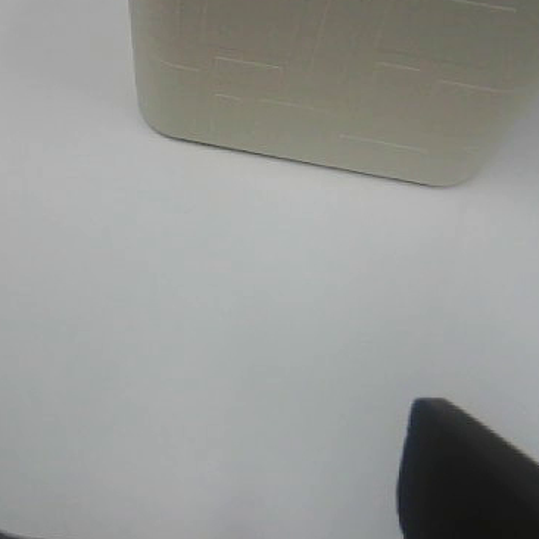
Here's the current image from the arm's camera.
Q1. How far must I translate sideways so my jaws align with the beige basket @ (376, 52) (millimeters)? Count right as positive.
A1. 106

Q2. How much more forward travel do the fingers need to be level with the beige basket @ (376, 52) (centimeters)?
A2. 29.5

